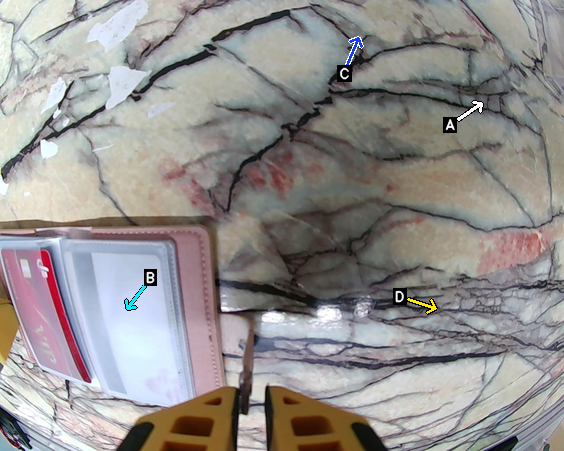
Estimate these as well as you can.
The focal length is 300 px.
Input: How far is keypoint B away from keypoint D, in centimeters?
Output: 14.7
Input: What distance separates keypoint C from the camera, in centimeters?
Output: 10.0
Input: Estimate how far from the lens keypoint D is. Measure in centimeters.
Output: 12.0
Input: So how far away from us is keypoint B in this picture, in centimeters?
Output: 12.3
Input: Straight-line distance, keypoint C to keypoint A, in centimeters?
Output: 6.7
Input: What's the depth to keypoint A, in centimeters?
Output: 9.7
